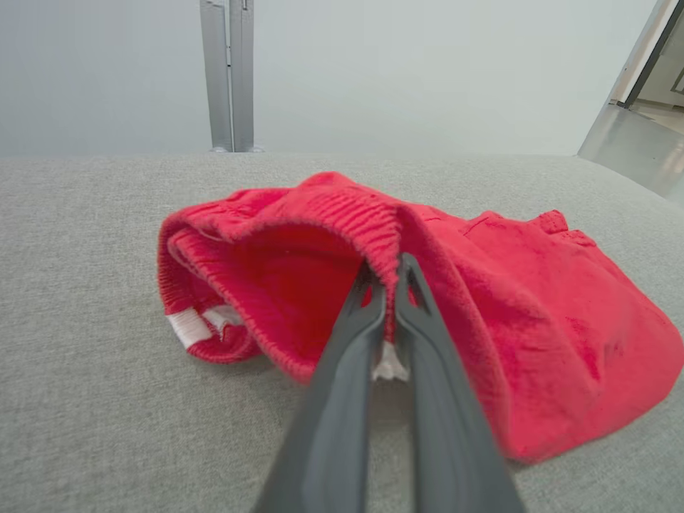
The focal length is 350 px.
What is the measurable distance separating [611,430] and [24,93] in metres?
0.78

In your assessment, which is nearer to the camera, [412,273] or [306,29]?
[412,273]

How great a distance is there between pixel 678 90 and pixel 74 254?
5.14 metres

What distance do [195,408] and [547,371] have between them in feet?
0.52

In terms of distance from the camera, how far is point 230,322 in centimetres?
17.3

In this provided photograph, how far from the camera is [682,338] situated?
0.24 m

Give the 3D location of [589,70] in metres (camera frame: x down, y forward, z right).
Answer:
(-0.479, 0.801, 0.633)

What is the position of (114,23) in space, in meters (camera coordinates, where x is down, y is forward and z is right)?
(-0.333, 0.501, -0.325)

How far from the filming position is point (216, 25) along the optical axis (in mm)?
539

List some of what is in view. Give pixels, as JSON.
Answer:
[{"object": "ribbed elastic waistband", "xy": [349, 206]}]

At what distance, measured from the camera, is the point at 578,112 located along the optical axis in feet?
2.88

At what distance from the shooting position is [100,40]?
510mm

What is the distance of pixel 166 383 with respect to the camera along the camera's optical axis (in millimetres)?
166

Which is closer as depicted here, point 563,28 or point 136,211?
point 136,211

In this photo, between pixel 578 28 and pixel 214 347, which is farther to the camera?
pixel 578 28

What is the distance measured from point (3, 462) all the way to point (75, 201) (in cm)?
18.1

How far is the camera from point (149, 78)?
558 millimetres

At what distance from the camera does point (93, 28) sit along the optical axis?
49.8cm
